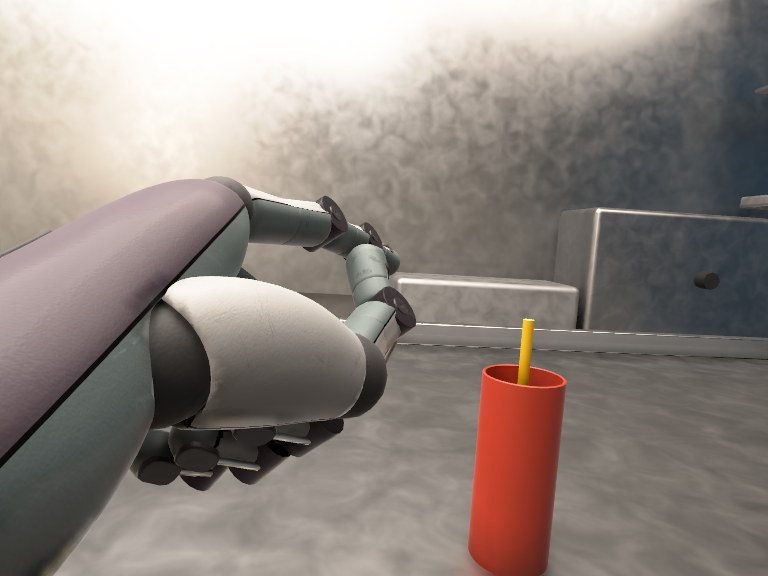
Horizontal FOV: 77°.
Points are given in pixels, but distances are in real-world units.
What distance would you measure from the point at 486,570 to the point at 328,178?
1.525m

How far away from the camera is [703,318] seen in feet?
5.069

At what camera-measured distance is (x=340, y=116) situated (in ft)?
5.612

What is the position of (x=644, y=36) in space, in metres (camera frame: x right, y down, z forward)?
(0.946, -0.913, 1.763)

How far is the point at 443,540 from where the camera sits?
385mm

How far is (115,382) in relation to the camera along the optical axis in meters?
0.066

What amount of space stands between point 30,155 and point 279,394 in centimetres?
200.5

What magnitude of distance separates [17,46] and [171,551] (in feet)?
6.287

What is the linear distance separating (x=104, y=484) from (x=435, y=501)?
0.422m

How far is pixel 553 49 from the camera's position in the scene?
1743mm

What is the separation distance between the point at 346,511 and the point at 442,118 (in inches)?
61.54

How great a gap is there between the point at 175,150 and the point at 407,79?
0.846 meters

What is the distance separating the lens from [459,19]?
170.7 cm

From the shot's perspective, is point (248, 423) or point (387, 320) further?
point (387, 320)

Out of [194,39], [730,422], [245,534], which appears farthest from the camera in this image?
[194,39]

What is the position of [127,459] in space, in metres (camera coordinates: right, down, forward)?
(-0.036, 0.024, 0.068)

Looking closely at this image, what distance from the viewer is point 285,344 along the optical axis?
9.1 centimetres

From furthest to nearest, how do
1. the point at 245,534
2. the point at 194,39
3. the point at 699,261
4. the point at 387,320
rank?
the point at 194,39 > the point at 699,261 > the point at 245,534 > the point at 387,320

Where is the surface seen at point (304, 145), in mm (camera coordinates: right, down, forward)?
(-280, -502, 1712)

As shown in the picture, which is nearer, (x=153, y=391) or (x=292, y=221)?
(x=153, y=391)

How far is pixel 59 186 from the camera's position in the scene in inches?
65.48

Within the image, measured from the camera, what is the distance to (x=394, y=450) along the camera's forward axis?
1.780 ft
